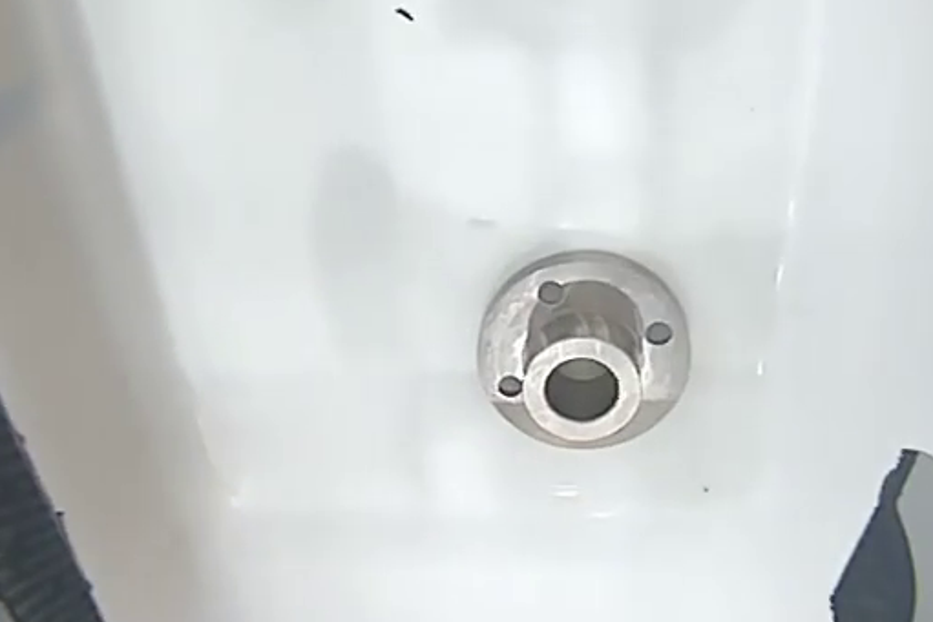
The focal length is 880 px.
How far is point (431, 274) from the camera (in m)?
0.233
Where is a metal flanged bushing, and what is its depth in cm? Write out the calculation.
Position in the image: (588, 342)
Edges: (478, 357), (688, 342)
Span in the image = √((688 − 478)² + (357 − 342)²) = 211 px
Real span ≈ 5.5 cm
Depth = focal length × real span / span in the image = 880 × 5.5 / 211 = 22.9 cm
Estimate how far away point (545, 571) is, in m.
0.280
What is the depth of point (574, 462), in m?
0.258
